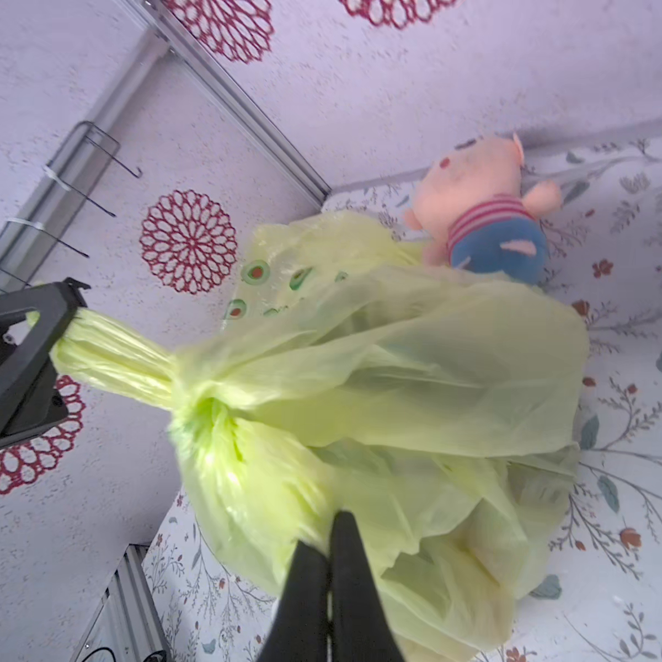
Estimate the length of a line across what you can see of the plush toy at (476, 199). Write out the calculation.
Physical size ≈ 13.1 cm
Edges: (416, 188), (547, 213)
Size in pixels = √((547 - 416)² + (213 - 188)²) = 133 px
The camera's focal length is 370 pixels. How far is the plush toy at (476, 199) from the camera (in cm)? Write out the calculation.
Distance = focal length × physical size / size in pixels = 370 × 13.1 / 133 = 36.4 cm
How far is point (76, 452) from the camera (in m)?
0.60
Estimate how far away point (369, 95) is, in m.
0.53
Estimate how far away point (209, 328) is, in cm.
71.1
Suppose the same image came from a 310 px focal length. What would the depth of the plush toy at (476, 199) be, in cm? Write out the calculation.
Distance = focal length × physical size / size in pixels = 310 × 13.1 / 133 = 30.5 cm
